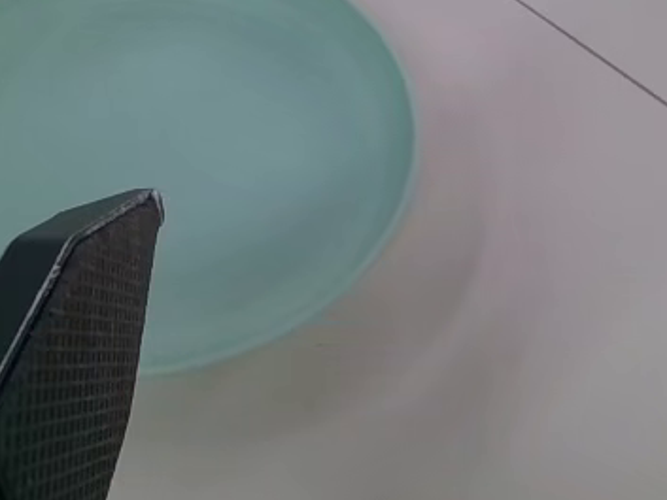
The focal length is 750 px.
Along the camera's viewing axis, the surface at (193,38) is 30 centimeters out.
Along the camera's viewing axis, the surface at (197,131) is 29 centimeters out.
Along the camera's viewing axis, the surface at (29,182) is 27 centimeters out.
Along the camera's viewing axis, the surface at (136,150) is 28 centimeters out.
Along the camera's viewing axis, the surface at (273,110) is 29 centimeters out.
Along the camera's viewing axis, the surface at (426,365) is 25 centimeters out.
